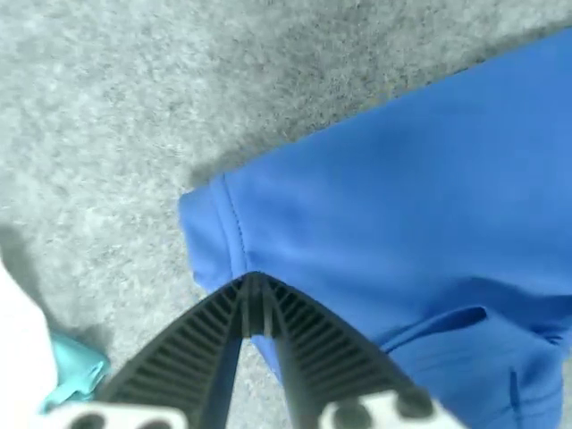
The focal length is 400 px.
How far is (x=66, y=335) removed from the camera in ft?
0.717

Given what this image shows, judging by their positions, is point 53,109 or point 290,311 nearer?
point 290,311

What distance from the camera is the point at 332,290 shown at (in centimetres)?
19.9

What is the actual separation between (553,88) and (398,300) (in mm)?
118

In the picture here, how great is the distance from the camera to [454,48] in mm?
181

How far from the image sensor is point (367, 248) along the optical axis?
194mm

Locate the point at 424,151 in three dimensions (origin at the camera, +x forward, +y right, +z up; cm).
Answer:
(18.5, 6.4, 2.9)

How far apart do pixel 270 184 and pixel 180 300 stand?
8.2 cm

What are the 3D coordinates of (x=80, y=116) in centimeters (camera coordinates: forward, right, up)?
(19.5, -9.8, 4.8)

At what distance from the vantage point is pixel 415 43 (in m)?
0.181

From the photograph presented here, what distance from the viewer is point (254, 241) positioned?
19.0 cm

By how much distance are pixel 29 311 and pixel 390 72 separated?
21.2 cm

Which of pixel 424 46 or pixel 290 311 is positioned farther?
pixel 424 46

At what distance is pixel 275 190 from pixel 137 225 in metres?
0.076

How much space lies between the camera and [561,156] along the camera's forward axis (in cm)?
18.4

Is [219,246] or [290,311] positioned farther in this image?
[219,246]

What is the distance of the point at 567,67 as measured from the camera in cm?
17.6

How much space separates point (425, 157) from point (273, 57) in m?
0.084

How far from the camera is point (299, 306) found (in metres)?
0.111

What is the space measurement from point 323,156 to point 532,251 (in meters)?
0.110

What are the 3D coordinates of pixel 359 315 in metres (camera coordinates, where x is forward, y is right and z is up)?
(0.202, 0.038, -0.050)
